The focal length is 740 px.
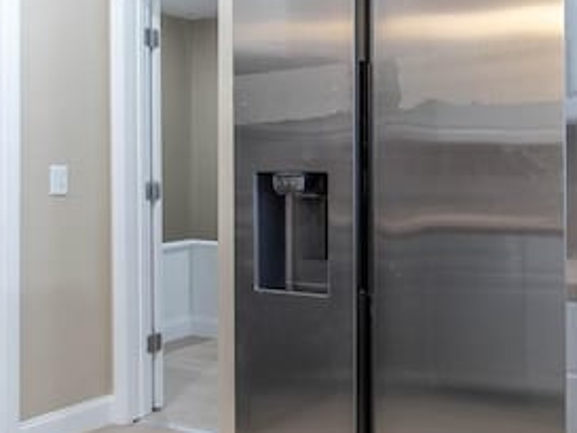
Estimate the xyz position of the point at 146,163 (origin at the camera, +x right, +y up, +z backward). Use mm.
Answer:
(-675, 255, -3753)

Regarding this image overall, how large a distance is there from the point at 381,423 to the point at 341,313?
28cm

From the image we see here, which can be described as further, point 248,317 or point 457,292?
point 248,317

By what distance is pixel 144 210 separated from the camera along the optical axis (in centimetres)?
374

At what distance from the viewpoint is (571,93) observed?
1.49m

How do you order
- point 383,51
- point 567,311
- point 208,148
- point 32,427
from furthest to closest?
point 208,148, point 32,427, point 383,51, point 567,311

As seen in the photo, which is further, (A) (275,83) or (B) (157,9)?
(B) (157,9)

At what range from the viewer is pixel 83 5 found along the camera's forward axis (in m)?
3.62

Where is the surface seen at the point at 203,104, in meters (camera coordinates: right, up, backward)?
(-0.68, 0.93, -6.38)

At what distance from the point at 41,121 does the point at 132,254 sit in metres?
0.73

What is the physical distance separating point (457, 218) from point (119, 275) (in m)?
2.40

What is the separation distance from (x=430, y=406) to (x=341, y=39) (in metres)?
0.91

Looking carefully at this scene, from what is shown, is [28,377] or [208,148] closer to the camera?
[28,377]

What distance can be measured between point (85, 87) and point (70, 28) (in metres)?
0.27

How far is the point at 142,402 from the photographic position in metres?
3.81

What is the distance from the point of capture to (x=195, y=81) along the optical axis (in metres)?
6.38

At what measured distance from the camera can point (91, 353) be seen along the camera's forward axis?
12.1 ft

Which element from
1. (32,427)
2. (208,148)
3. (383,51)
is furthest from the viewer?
(208,148)

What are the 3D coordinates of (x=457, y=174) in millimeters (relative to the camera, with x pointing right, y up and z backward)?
(381, 95, -1629)

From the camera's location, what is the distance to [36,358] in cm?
344

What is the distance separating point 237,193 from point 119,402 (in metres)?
2.07

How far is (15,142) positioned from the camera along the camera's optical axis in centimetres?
333

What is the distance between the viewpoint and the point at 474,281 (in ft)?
5.26
